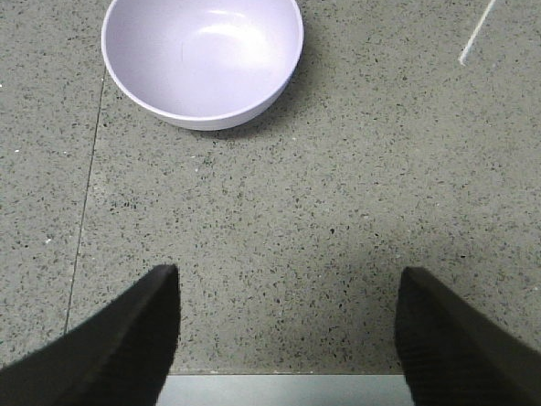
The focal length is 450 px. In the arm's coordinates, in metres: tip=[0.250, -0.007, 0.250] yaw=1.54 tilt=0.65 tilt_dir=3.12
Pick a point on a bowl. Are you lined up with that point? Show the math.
Bowl: at (204, 53)
Where the gripper would land if lowered straight down: (285, 310)
Gap right in the picture ≈ -0.066 m
Gap up in the picture ≈ 0.190 m
Picture right, in the arm's axes = (cos(yaw), sin(yaw)) = (cos(1.54), sin(1.54)) = (0.031, 1.000)
Picture up, in the arm's axes = (-sin(yaw), cos(yaw)) = (-1.000, 0.031)
Move = gap right × picture right + gap up × picture up = -0.066 × (0.031, 1.000) + 0.190 × (-1.000, 0.031) = (-0.192, -0.060) m
Target = tip + move = (0.250, -0.007) + (-0.192, -0.060) = (0.058, -0.067) m
Length of the move = √((-0.192)² + (-0.060)²) = 0.201 m
Lined up (within 0.02 m)? 0.201 ≥ 0.02, so no
